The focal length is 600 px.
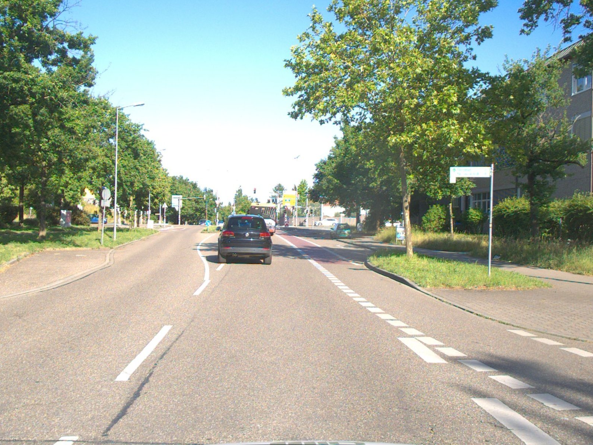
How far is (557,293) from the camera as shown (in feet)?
43.6

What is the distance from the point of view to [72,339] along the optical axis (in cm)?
780

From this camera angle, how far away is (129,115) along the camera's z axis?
47.2m

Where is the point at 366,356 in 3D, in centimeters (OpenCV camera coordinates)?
(81, 149, 700)

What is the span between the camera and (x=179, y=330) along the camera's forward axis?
8.33 metres

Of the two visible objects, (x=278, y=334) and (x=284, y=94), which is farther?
(x=284, y=94)

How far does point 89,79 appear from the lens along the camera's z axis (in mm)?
24330

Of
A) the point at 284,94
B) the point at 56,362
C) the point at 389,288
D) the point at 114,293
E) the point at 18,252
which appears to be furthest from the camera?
the point at 18,252

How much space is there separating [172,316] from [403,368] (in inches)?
170

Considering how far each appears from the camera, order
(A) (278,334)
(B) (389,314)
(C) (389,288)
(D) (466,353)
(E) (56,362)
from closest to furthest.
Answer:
(E) (56,362) → (D) (466,353) → (A) (278,334) → (B) (389,314) → (C) (389,288)

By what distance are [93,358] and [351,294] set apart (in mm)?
7266

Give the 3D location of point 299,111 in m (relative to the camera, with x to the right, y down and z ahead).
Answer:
(0.11, -3.61, 20.40)

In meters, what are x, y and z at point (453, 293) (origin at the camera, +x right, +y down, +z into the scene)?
(3.52, 1.51, 13.46)

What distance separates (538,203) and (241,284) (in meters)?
17.3

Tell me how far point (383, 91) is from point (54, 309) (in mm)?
13068

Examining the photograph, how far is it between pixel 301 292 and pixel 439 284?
3.80 meters

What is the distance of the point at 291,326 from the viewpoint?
29.2 feet

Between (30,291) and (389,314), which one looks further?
(30,291)

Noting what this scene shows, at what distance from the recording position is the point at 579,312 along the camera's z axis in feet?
35.2

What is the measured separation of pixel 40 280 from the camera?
1444 cm

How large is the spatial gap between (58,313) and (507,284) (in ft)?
33.3

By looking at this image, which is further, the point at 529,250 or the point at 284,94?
the point at 529,250

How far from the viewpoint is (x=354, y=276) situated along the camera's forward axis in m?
17.3
